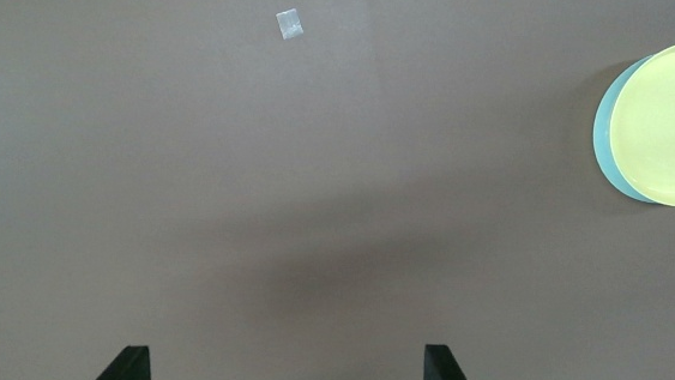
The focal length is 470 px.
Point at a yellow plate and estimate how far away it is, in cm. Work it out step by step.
Location: (662, 125)
Edge pixels: (652, 56), (652, 199)
Span in the image = 199 − 56 = 143 px
Actual span ≈ 16.0 cm
Depth = focal length × actual span ÷ span in the image = 470 × 16.0 ÷ 143 = 52.6 cm
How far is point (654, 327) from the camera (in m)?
0.58
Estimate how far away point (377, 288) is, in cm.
57.7
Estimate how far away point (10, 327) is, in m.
0.60
